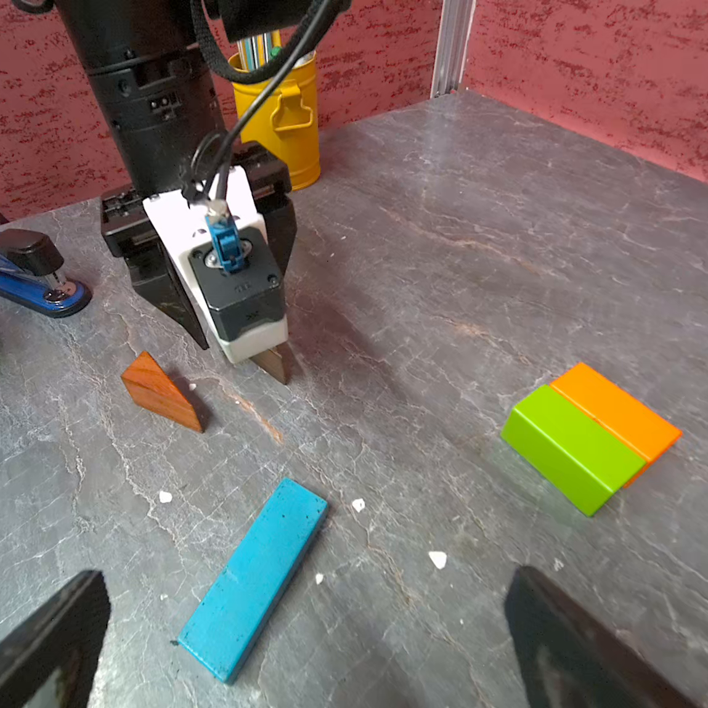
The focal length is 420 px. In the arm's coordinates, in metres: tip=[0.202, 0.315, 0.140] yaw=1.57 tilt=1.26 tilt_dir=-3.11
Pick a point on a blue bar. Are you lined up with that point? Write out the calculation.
Blue bar: at (227, 622)
Spot straight below the gripper: (325, 704)
Error right in the image ≈ -0.044 m
Error up in the image ≈ 0.026 m
Image right, in the arm's axes = (cos(yaw), sin(yaw)) = (cos(1.57), sin(1.57)) = (0.001, 1.000)
Image up, in the arm's axes = (-sin(yaw), cos(yaw)) = (-1.000, 0.001)
Move = error right * image right + error up * image up = -0.044 * (0.001, 1.000) + 0.026 * (-1.000, 0.001) = (-0.026, -0.044) m
Target = tip + move = (0.202, 0.315) + (-0.026, -0.044) = (0.176, 0.271) m
Length of the move = sqrt((-0.026)^2 + (-0.044)^2) = 0.051 m
Lined up (within 0.02 m)? 0.051 >= 0.02, so no
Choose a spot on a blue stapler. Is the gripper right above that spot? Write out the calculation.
Blue stapler: at (13, 260)
Spot straight below the gripper: (325, 704)
Error right in the image ≈ -0.247 m
Error up in the image ≈ 0.264 m
Image right, in the arm's axes = (cos(yaw), sin(yaw)) = (cos(1.57), sin(1.57)) = (0.001, 1.000)
Image up, in the arm's axes = (-sin(yaw), cos(yaw)) = (-1.000, 0.001)
Move = error right * image right + error up * image up = -0.247 * (0.001, 1.000) + 0.264 * (-1.000, 0.001) = (-0.264, -0.247) m
Target = tip + move = (0.202, 0.315) + (-0.264, -0.247) = (-0.062, 0.068) m
Length of the move = sqrt((-0.264)^2 + (-0.247)^2) = 0.362 m
Lined up (within 0.02 m)? 0.362 >= 0.02, so no
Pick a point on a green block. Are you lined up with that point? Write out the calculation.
Green block: at (585, 460)
Spot straight below the gripper: (325, 704)
Error right in the image ≈ 0.139 m
Error up in the image ≈ 0.090 m
Image right, in the arm's axes = (cos(yaw), sin(yaw)) = (cos(1.57), sin(1.57)) = (0.001, 1.000)
Image up, in the arm's axes = (-sin(yaw), cos(yaw)) = (-1.000, 0.001)
Move = error right * image right + error up * image up = 0.139 * (0.001, 1.000) + 0.090 * (-1.000, 0.001) = (-0.090, 0.139) m
Target = tip + move = (0.202, 0.315) + (-0.090, 0.139) = (0.112, 0.454) m
Length of the move = sqrt((-0.090)^2 + 0.139^2) = 0.166 m
Lined up (within 0.02 m)? 0.166 >= 0.02, so no
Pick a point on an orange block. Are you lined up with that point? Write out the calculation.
Orange block: at (622, 414)
Spot straight below the gripper: (325, 704)
Error right in the image ≈ 0.170 m
Error up in the image ≈ 0.116 m
Image right, in the arm's axes = (cos(yaw), sin(yaw)) = (cos(1.57), sin(1.57)) = (0.001, 1.000)
Image up, in the arm's axes = (-sin(yaw), cos(yaw)) = (-1.000, 0.001)
Move = error right * image right + error up * image up = 0.170 * (0.001, 1.000) + 0.116 * (-1.000, 0.001) = (-0.116, 0.170) m
Target = tip + move = (0.202, 0.315) + (-0.116, 0.170) = (0.086, 0.485) m
Length of the move = sqrt((-0.116)^2 + 0.170^2) = 0.206 m
Lined up (within 0.02 m)? 0.206 >= 0.02, so no
